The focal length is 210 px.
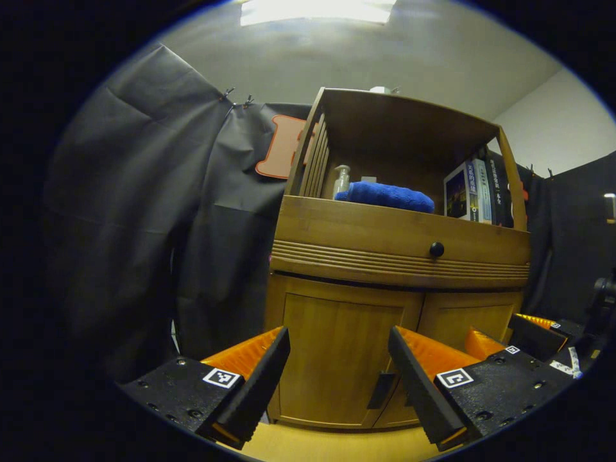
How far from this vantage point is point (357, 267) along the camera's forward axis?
1.022 ft

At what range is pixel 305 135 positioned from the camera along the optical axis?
43.8cm

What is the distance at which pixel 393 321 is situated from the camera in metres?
0.29

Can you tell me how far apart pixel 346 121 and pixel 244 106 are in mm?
592

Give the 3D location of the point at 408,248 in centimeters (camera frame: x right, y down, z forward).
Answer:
(16.1, 3.2, 30.3)

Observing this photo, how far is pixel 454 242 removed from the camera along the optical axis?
28.7 cm

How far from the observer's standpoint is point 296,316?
321mm

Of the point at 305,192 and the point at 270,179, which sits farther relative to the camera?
the point at 270,179

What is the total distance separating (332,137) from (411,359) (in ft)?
2.67

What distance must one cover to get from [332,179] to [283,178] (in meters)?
0.19

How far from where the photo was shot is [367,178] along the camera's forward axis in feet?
2.16

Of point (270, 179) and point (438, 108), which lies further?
point (270, 179)

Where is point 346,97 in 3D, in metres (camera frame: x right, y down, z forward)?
(0.098, -0.477, 0.509)

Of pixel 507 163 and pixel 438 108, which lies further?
pixel 438 108

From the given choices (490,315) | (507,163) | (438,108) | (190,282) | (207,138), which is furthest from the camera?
(207,138)

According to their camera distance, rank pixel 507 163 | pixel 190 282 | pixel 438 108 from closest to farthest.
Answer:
pixel 507 163, pixel 438 108, pixel 190 282

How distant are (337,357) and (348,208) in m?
0.30

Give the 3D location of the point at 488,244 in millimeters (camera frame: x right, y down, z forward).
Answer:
(329, 28, 270)

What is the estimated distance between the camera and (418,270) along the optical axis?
0.29 meters

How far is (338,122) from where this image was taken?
2.075 ft

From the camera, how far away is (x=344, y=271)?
0.32 metres

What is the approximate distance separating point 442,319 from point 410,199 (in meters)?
0.27

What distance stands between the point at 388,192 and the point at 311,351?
1.204 feet
